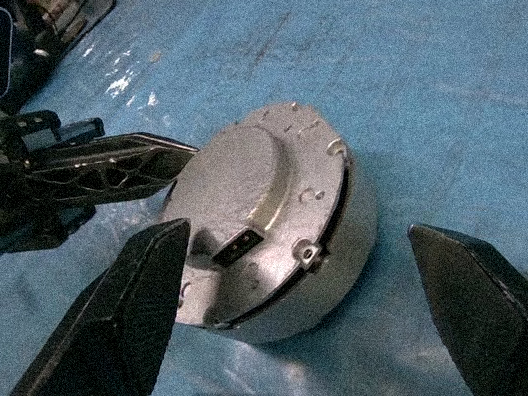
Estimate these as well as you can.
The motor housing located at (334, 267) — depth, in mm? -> 96 mm or so.
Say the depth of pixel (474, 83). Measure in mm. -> 141 mm.
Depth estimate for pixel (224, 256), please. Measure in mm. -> 106 mm or so.
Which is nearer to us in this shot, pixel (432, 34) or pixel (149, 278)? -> The closer one is pixel (149, 278).
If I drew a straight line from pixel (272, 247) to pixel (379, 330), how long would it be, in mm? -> It's about 53 mm.
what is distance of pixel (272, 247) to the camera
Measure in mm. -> The camera is 96 mm from pixel (272, 247).
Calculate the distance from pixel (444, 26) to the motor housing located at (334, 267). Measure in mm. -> Looks like 150 mm.
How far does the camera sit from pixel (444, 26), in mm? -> I'd estimate 166 mm.
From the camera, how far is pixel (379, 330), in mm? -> About 114 mm.
